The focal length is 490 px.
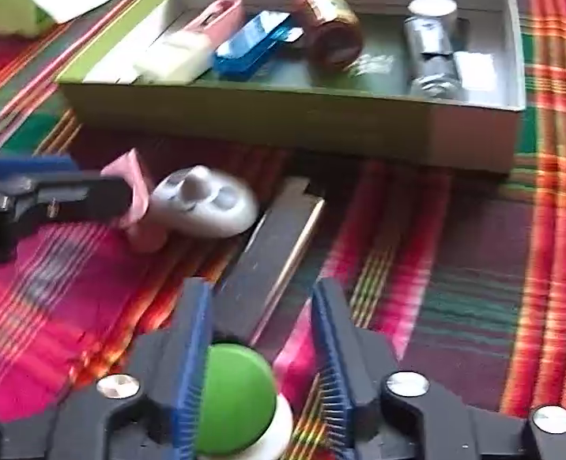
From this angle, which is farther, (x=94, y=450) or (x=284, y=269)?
(x=284, y=269)

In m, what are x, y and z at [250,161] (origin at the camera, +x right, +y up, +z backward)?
(-0.015, 0.032, -0.226)

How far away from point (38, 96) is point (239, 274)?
237 mm

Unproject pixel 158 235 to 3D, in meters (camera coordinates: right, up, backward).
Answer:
(-0.052, -0.003, -0.201)

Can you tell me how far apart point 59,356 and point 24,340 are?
2.2 cm

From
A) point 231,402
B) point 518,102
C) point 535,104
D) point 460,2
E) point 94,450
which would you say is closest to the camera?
point 94,450

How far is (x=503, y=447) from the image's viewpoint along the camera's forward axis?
0.239 ft

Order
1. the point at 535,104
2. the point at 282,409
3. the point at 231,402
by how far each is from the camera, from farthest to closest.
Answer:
the point at 535,104 > the point at 282,409 > the point at 231,402

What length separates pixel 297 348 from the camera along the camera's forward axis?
164 mm

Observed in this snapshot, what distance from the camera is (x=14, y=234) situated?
0.125 metres

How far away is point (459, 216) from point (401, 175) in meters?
0.033

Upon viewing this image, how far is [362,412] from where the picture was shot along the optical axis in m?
0.078

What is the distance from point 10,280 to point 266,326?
0.128 metres

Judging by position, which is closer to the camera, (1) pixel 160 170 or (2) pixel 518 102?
(2) pixel 518 102

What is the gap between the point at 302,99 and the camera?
0.648 ft

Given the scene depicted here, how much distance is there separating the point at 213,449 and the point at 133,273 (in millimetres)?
97

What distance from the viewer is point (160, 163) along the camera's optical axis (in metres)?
0.238

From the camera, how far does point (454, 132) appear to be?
184 millimetres

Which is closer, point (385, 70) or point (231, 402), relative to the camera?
point (231, 402)

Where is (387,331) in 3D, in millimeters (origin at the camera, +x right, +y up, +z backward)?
(36, -35, -162)

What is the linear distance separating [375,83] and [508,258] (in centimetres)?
12.1

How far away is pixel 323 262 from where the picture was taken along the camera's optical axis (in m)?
0.185

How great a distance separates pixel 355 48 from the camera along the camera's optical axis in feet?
0.805
